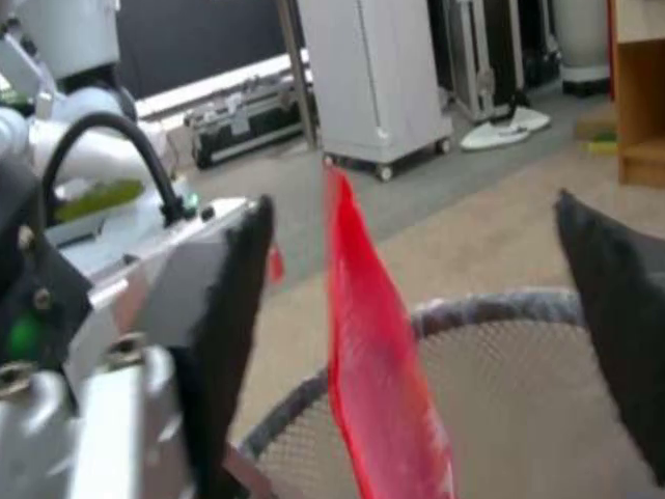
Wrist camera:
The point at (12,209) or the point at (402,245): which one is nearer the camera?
The point at (12,209).
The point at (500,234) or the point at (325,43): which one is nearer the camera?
The point at (500,234).
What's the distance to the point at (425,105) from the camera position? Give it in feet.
6.1 feet.
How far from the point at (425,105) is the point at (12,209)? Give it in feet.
6.0 feet.
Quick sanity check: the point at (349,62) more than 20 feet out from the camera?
No.
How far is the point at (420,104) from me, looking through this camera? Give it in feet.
6.1 feet.
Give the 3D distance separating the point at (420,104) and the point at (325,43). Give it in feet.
1.4 feet.
